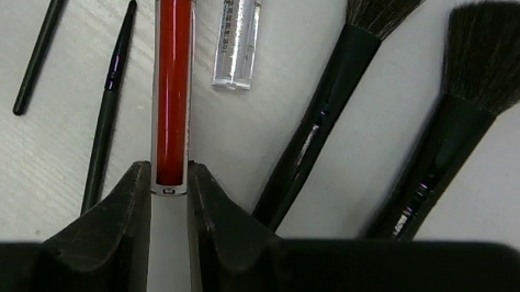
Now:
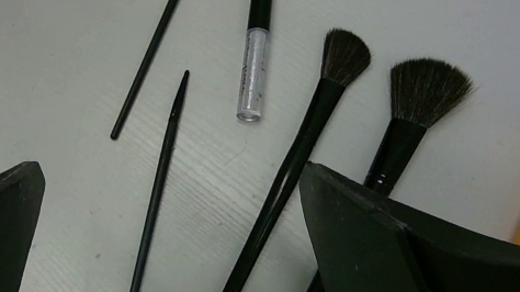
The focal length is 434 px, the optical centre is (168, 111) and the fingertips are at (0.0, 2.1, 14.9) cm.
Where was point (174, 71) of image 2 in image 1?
[113, 0]
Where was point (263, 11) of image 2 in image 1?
out of view
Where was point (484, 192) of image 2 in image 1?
out of view
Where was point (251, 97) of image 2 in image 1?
[237, 56]
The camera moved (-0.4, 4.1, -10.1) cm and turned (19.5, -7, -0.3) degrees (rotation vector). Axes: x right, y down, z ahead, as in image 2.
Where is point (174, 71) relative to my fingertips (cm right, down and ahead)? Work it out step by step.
In image 1: (113, 0)
Lens distortion: small
Corrected for the turn = (113, 0) rotated by (-19.5, 7, 0.3) degrees = (168, 150)
Shift in y = 150 − 71 = 79 px
Pixels from centre = 150 − 111 = 39 px
Depth = (focal length × move down − pixels from centre × move ahead) ÷ shift = (434 × 4.1 − 39 × (-10.1)) ÷ 79 = (1779.4 − (-393.9)) ÷ 79 = 2173.3 ÷ 79 = 27.5 cm
Right of the camera = (x − centre x) × depth ÷ focal length = (174 − 168) × 27.5 ÷ 434 = 0.4 cm
Down from the camera = (y − centre y) × depth ÷ focal length = (71 − 111) × 27.5 ÷ 434 = -2.5 cm
Offset = (right, down, depth) − fingertips = (0.4, -2.5, 27.5) − (0.0, 2.1, 14.9) = (0.4, -4.6, 12.6) cm
Is that point where the fingertips would close? no
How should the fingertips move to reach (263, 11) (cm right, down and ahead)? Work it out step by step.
In image 1: out of view, so can't triangulate
Depth ≈ 26.6 cm
Right of the camera = (x − centre x) × depth ÷ focal length = (263 − 168) × 26.6 ÷ 434 = 5.8 cm
Down from the camera = (y − centre y) × depth ÷ focal length = (11 − 111) × 26.6 ÷ 434 = -6.1 cm
Offset = (right, down, depth) − fingertips = (5.8, -6.1, 26.6) − (0.0, 2.1, 14.9) = (5.8, -8.2, 11.7) cm
Is that point where the fingertips would close? no
